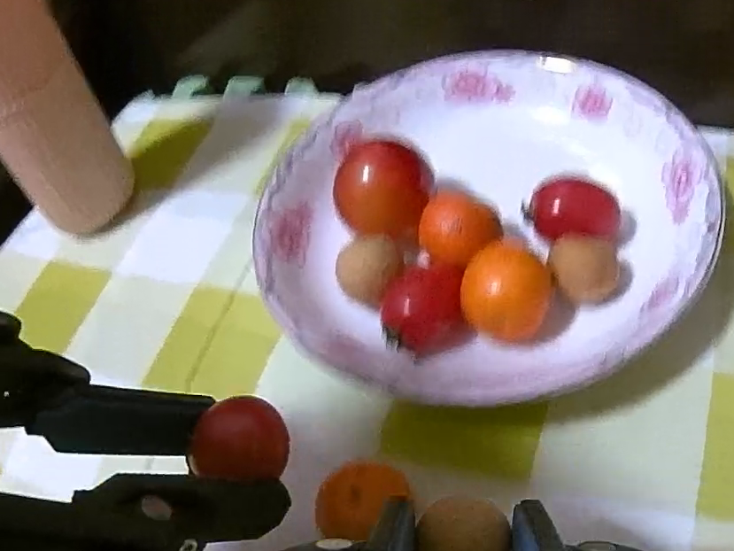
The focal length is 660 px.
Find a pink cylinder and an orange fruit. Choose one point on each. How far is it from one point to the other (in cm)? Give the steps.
Pink cylinder: pixel (11, 75), depth ≈ 23.0 cm
Orange fruit: pixel (357, 498), depth ≈ 20.2 cm
Offset across the image ≈ 24.6 cm
Depth offset = 23.0 - 20.2 = 2.8 cm
Straight-line distance = sqrt(offset across the image^2 + depth offset^2) = sqrt(24.6^2 + 2.8^2) = 24.8 cm
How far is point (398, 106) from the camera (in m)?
0.300
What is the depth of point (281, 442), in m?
0.175
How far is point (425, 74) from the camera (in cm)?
29.8
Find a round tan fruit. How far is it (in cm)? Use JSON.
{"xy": [463, 545], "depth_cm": 14.7}
